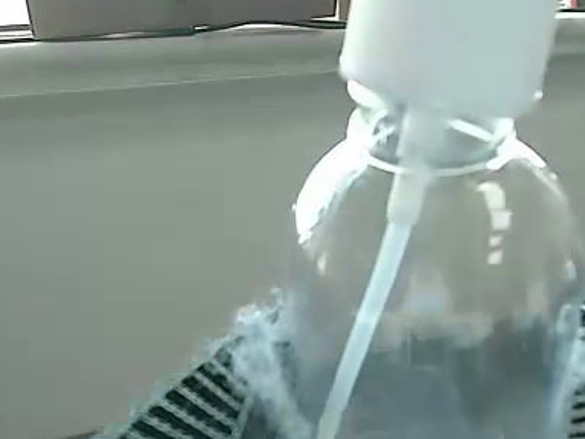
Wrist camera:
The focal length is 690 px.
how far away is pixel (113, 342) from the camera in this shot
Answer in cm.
48.0 centimetres
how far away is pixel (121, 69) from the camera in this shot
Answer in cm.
40.3 centimetres
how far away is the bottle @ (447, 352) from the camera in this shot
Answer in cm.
10.5 centimetres
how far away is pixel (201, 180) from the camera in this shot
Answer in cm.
47.1 centimetres
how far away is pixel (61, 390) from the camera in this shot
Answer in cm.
47.7 centimetres
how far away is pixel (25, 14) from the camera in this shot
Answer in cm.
39.8 centimetres
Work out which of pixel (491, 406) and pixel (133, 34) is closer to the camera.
Pixel (491, 406)
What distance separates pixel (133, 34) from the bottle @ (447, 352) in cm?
34.9 centimetres
